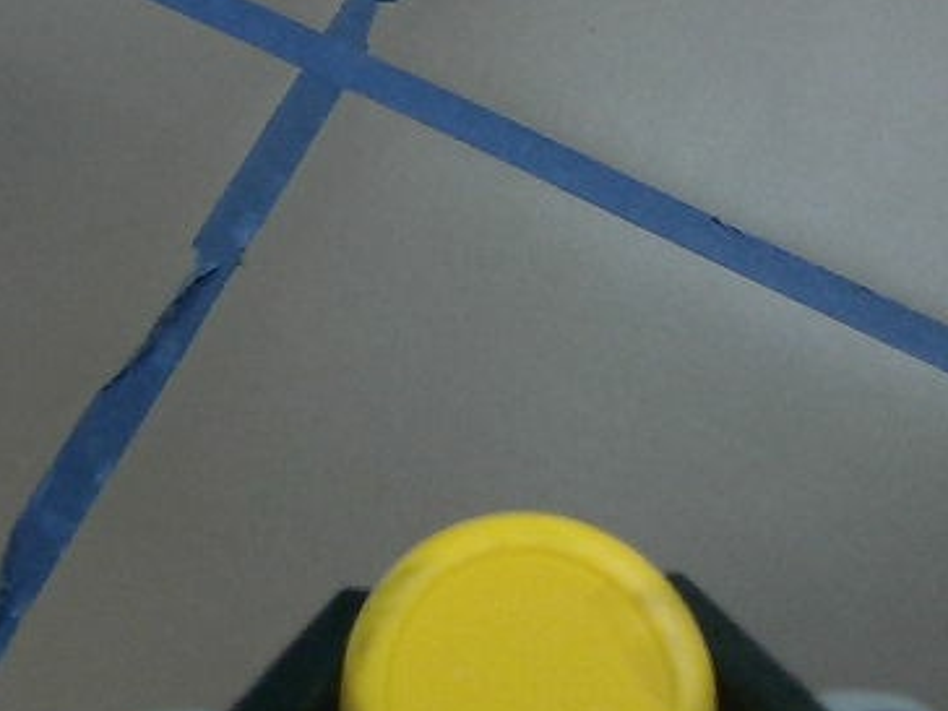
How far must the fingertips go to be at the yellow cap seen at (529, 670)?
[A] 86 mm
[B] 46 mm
B
